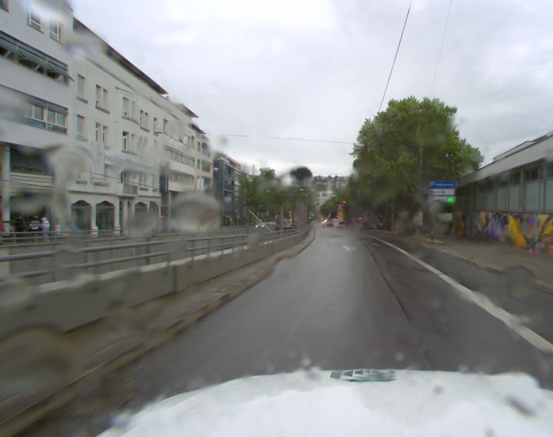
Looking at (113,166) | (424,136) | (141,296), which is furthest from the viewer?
(113,166)

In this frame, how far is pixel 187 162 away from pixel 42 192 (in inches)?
1357

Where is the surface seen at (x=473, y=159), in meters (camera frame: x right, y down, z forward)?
(16.23, -4.84, 30.19)

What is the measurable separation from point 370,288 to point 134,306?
474 cm

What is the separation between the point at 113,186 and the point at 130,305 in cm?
3941

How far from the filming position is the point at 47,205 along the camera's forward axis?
118 feet

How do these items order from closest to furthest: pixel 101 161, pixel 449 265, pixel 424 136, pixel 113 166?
pixel 449 265
pixel 424 136
pixel 101 161
pixel 113 166

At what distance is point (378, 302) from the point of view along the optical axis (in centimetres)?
715

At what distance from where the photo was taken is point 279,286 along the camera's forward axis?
31.7ft

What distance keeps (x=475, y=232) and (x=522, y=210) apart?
13.1m

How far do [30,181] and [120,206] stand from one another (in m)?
12.5

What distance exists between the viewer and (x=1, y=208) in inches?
1418

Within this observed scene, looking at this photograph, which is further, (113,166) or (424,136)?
(113,166)

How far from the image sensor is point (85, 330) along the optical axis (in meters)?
5.74

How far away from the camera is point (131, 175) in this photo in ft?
156

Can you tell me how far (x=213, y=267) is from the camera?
33.9ft

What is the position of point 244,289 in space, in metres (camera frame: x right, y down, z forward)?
(-0.62, 1.62, 9.52)

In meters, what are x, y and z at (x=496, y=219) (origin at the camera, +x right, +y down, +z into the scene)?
(15.54, 0.08, 25.52)

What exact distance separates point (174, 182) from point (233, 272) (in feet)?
171

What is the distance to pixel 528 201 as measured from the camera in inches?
791

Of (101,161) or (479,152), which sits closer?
(479,152)

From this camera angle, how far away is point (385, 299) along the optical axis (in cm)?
745

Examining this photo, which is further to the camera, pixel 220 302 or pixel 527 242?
pixel 527 242
